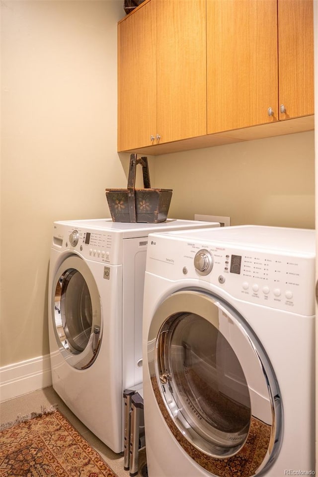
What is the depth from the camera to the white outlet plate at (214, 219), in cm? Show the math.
Edge pixels: (194, 218), (230, 222)
Actual size across the view ≈ 22.9 cm
Size in the image = √((230 - 194)² + (222 - 218)²) = 36 px
Focal length ≈ 340 px
Depth = focal length × actual size / size in the image = 340 × 22.9 / 36 = 216.3 cm
